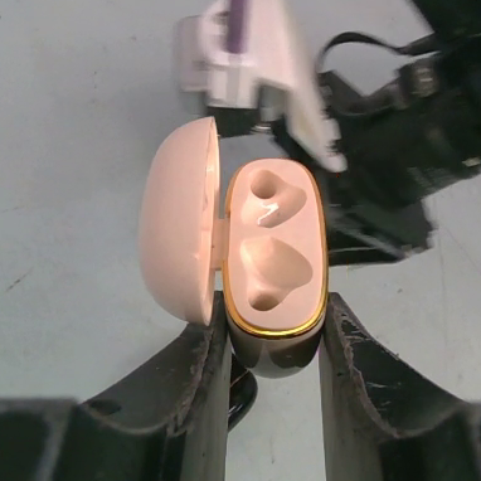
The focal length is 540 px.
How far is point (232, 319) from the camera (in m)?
0.112
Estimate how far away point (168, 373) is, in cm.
9.0
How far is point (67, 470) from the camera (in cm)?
4.0
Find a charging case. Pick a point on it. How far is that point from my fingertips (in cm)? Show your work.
Where the fingertips would meet: at (280, 303), depth ≈ 14.9 cm
Charging case: at (261, 243), depth ≈ 12.1 cm
Ahead = object depth - fingertip depth = 12.1 - 14.9 = -2.8 cm
Right of the fingertips ≈ -0.4 cm
Down from the fingertips ≈ -1.7 cm
Straight-line distance = √(ahead² + right² + down²) = √((-2.8)² + (-0.4)² + (-1.7)²) = 3.3 cm
